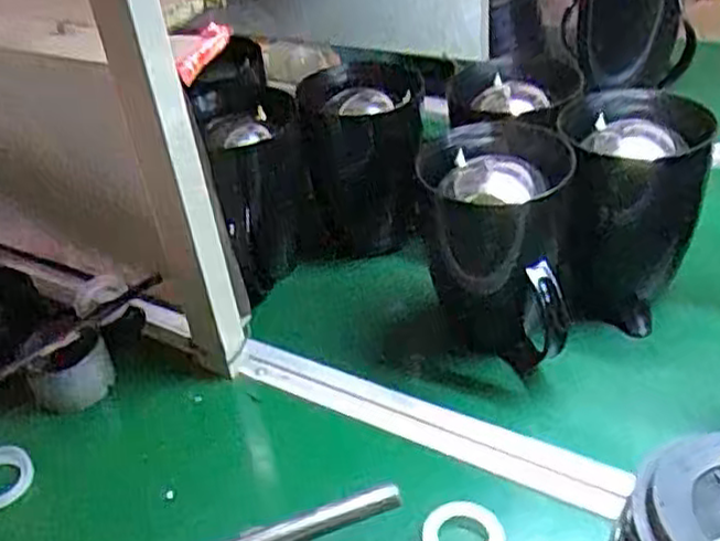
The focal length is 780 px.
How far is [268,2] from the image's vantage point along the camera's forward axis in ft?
3.41

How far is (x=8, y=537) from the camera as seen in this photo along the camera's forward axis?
72.2cm

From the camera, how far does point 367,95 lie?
81.2 centimetres

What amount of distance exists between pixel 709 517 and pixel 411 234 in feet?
1.60

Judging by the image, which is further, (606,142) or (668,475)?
(606,142)

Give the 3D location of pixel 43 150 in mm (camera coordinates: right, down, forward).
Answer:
(-316, -120, 775)

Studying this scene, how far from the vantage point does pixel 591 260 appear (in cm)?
71.2

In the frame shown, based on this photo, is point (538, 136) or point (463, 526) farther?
point (538, 136)

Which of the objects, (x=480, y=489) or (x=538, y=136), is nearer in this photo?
(x=480, y=489)

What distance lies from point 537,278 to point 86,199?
0.45 meters

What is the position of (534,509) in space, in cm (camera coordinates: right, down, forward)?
(13.3, 18.3, 60.3)

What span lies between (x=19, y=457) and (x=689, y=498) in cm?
54.6

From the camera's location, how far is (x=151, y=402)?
72.9cm

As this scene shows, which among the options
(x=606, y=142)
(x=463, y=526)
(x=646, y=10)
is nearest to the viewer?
(x=463, y=526)

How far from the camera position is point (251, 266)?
3.008ft

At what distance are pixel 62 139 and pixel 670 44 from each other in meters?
0.78

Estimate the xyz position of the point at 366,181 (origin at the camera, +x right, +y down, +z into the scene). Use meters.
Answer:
(0.007, -0.097, 0.854)

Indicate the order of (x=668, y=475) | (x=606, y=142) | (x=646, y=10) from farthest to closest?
(x=646, y=10) > (x=606, y=142) > (x=668, y=475)

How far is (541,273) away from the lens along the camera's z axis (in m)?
0.65

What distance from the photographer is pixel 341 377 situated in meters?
0.72

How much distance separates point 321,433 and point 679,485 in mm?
335

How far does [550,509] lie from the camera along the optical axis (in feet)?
1.97

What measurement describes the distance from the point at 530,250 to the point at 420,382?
0.533 ft
